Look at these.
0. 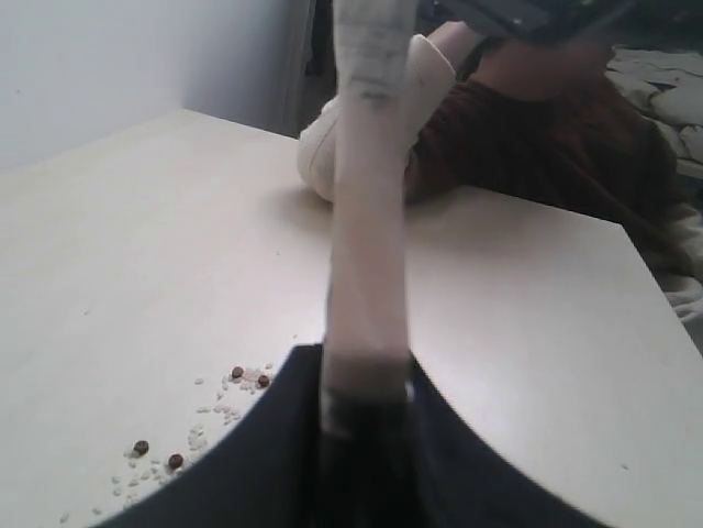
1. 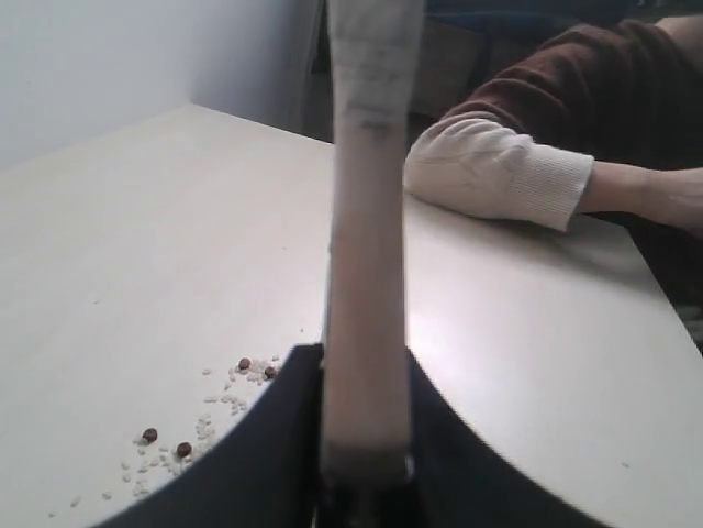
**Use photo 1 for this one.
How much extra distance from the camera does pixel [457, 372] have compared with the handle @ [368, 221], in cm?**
Roughly 31.6 cm

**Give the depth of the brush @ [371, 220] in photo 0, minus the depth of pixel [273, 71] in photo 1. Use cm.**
-105.7 cm

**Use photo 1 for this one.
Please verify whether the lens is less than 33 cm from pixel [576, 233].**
Nope

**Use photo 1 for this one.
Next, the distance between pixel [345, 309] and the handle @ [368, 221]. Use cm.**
Roughly 1.5 cm

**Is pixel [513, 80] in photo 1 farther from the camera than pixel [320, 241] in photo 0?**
Yep

